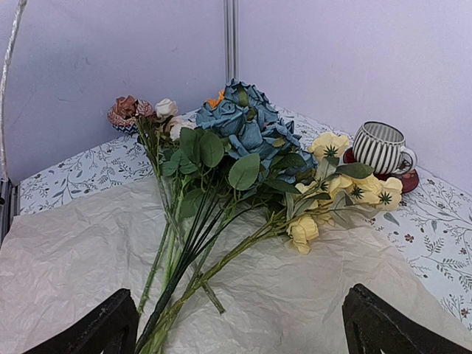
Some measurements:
**Question:** To hold on to the paper at (x=68, y=256) for as long as possible while panning, which way should the camera go, right or left?
**Answer:** Left

**Question:** If one arm comes in from the left edge of the photo and another from the right, which arm is farther from the paper at (x=68, y=256), right or left?
**Answer:** Right

**Question:** Which gripper side, right or left, should face the mug at (x=379, y=147) for a sideways push, as the camera sees it?
**Answer:** Right

